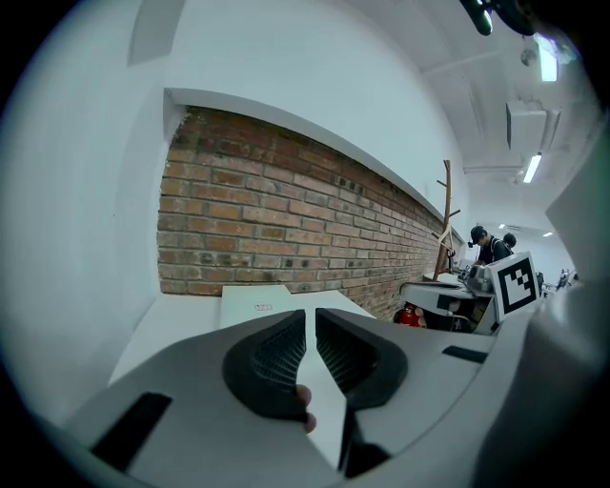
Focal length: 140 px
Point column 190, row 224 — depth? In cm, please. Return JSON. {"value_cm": 40.7}
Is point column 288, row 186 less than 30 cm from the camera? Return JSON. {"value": false}
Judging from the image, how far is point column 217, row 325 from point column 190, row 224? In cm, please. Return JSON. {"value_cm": 33.3}
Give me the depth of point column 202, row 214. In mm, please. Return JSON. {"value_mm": 423}
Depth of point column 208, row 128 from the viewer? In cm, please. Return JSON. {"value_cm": 37.1}
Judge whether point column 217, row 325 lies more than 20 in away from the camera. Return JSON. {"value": false}
